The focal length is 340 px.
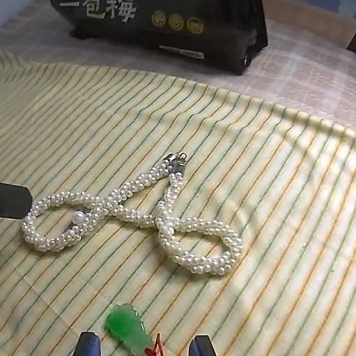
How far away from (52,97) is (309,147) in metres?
0.219

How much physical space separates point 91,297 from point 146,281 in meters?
0.031

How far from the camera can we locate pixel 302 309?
0.517 feet

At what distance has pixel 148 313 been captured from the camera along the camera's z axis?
16.3cm

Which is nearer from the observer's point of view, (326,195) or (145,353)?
(145,353)

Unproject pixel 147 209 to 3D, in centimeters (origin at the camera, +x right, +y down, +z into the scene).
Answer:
(-1.9, 1.9, 20.7)

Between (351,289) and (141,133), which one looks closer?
(351,289)

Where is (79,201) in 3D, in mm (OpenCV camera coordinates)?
(-62, 14, 210)

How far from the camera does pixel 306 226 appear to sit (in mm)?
189

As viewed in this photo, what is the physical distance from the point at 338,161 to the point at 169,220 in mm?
126

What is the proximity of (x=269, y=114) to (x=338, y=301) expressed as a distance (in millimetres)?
147

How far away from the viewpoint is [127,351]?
15.0 centimetres

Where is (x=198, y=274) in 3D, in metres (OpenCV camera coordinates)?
(0.011, 0.050, 0.174)

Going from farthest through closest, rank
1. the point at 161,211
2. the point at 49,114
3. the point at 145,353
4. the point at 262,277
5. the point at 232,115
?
the point at 49,114 > the point at 232,115 > the point at 161,211 > the point at 262,277 > the point at 145,353

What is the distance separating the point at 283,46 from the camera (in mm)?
332

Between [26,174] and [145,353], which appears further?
[26,174]

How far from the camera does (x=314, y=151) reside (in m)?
0.226

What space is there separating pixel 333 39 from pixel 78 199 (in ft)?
1.097

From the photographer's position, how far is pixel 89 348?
0.095 m

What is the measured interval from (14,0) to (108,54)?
0.969ft

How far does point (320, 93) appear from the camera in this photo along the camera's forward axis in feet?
0.908

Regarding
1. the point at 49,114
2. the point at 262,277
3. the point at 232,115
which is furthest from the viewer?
the point at 49,114

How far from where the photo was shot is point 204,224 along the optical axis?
0.191m
